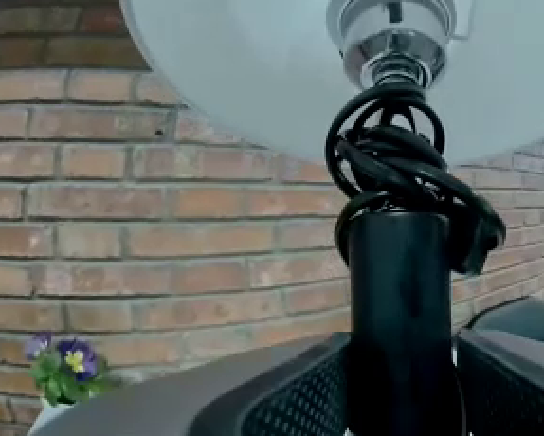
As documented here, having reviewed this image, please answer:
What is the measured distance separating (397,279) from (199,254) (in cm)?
42.9

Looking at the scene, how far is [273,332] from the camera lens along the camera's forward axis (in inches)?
20.20

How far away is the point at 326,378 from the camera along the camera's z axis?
0.09m

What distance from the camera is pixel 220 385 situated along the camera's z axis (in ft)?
0.26

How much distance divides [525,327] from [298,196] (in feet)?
2.33

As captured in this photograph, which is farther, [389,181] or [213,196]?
[213,196]

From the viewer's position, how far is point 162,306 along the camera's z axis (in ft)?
1.58

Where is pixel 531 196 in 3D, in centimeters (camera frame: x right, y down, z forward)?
(77.6, -5.7, 62.5)

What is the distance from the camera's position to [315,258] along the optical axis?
0.52 metres

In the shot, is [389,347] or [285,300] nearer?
[389,347]

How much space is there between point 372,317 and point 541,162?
0.99 meters

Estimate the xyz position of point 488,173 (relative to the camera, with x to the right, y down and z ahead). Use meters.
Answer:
(0.546, -0.114, 0.585)

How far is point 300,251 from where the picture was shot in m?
0.51

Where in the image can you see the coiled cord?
(395, 150)

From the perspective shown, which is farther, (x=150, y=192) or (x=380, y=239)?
(x=150, y=192)

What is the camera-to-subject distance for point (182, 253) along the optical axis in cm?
48.2

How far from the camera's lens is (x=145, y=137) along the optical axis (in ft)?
1.51

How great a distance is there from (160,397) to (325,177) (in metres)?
0.47
